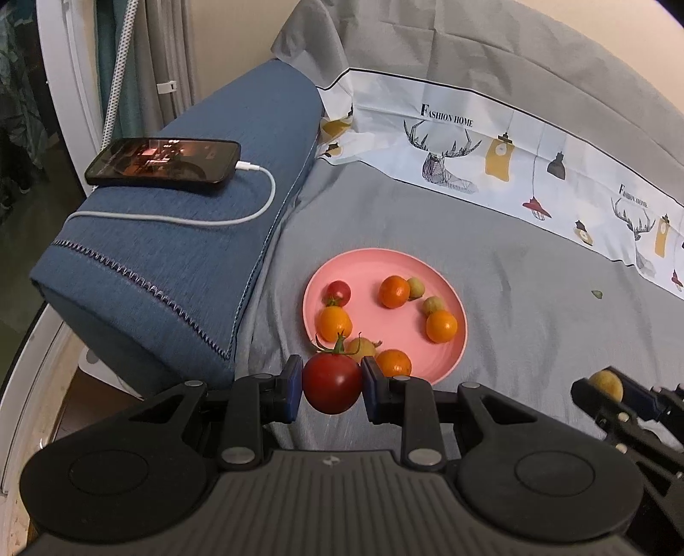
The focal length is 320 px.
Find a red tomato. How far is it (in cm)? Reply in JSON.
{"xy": [331, 388], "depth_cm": 12.7}
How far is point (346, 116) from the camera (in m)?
0.574
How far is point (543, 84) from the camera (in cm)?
49.8
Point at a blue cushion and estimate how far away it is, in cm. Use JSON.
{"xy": [180, 257], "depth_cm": 23.5}
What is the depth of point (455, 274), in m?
0.451
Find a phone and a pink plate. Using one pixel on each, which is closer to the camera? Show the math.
Phone: at (161, 159), depth ≈ 26.4 cm
Pink plate: at (431, 274), depth ≈ 41.2 cm
Compare the depths: 26.4 < 41.2
Answer: phone
